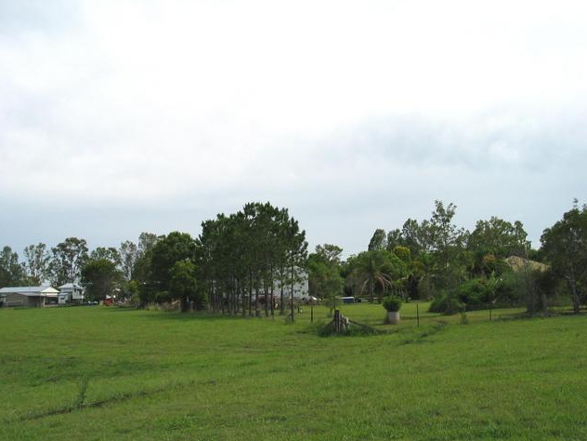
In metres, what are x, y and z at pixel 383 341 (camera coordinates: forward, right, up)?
(22.87, 3.61, -4.89)

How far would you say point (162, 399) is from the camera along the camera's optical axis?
40.5 ft

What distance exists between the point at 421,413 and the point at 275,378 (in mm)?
6050

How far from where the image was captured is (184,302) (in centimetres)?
6652

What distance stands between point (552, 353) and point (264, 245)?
35369mm

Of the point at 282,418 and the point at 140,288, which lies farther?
the point at 140,288

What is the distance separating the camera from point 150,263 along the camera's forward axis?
246 ft

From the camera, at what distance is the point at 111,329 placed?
36.3 meters

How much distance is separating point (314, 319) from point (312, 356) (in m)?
23.3

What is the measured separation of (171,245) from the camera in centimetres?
7190

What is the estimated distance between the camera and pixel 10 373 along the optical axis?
62.5 feet

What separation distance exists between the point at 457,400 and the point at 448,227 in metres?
30.8

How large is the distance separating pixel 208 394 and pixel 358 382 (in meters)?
3.29

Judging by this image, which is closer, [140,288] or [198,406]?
[198,406]

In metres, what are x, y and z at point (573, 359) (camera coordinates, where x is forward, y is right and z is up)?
(13.73, 6.79, -3.37)

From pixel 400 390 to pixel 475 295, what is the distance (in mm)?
37819

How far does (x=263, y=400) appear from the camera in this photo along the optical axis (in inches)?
435

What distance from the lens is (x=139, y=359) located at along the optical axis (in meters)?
20.6

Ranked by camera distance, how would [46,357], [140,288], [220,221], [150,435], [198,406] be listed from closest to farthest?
[150,435], [198,406], [46,357], [220,221], [140,288]

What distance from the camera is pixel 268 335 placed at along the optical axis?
2903cm

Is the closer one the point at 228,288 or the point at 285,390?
the point at 285,390

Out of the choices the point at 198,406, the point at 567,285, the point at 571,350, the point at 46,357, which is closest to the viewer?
the point at 198,406

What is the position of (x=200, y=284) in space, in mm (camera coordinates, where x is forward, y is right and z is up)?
(64266, -10581, -7220)
